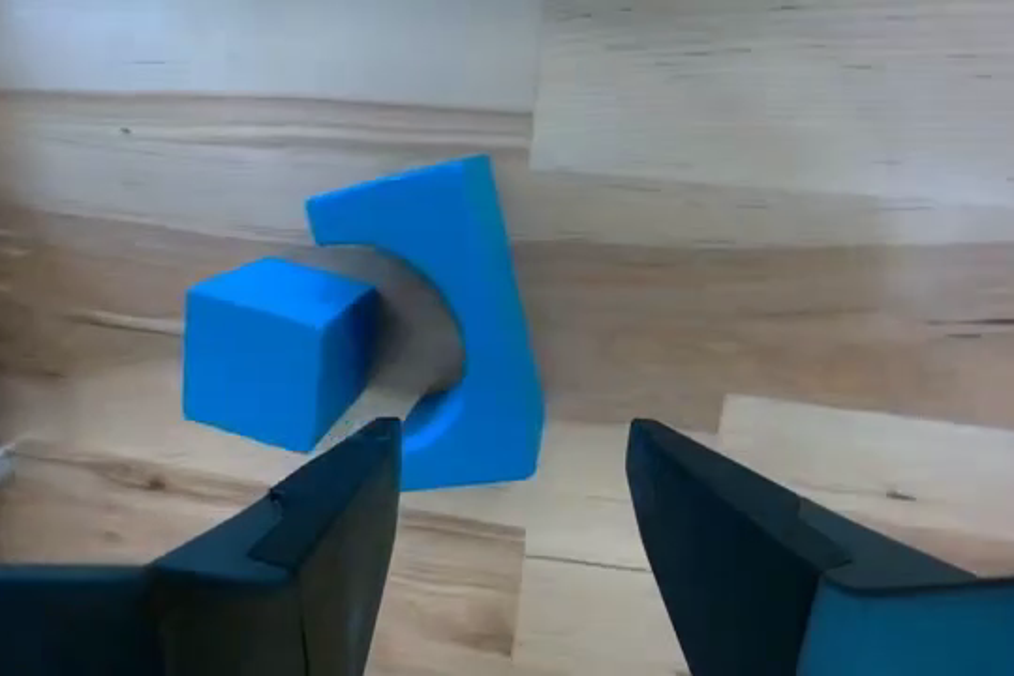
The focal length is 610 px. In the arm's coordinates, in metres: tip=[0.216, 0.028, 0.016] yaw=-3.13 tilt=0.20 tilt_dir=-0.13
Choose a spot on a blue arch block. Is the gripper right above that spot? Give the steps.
Blue arch block: pixel (476, 322)
Where the gripper would land: (530, 432)
Gap right in the image: about -0.011 m
Gap up in the image: about 0.021 m
Image right, in the arm's axes = (cos(yaw), sin(yaw)) = (cos(-3.13), sin(-3.13)) = (-1.000, -0.012)
Image up, in the arm's axes = (-sin(yaw), cos(yaw)) = (0.012, -1.000)
Move = gap right * image right + gap up * image up = -0.011 * (-1.000, -0.012) + 0.021 * (0.012, -1.000) = (0.011, -0.021) m
Target = tip + move = (0.216, 0.028) + (0.011, -0.021) = (0.227, 0.007) m
Length of the move = sqrt(0.011^2 + (-0.021)^2) = 0.024 m
Lined up (within 0.02 m)? 0.024 >= 0.02, so no
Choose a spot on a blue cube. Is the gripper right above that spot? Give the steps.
Blue cube: pixel (280, 352)
Where the gripper would land: (530, 432)
Gap right in the image: about -0.050 m
Gap up in the image: about 0.014 m
Image right, in the arm's axes = (cos(yaw), sin(yaw)) = (cos(-3.13), sin(-3.13)) = (-1.000, -0.012)
Image up, in the arm's axes = (-sin(yaw), cos(yaw)) = (0.012, -1.000)
Move = gap right * image right + gap up * image up = -0.050 * (-1.000, -0.012) + 0.014 * (0.012, -1.000) = (0.050, -0.013) m
Target = tip + move = (0.216, 0.028) + (0.050, -0.013) = (0.266, 0.015) m
Length of the move = sqrt(0.050^2 + (-0.013)^2) = 0.052 m
Lined up (within 0.02 m)? 0.052 >= 0.02, so no
